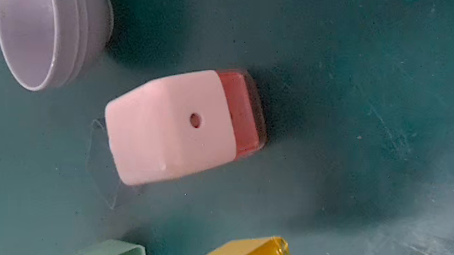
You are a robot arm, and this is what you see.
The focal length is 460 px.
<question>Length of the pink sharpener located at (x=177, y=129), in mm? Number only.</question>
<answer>96</answer>
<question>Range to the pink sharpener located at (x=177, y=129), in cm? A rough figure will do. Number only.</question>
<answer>25</answer>
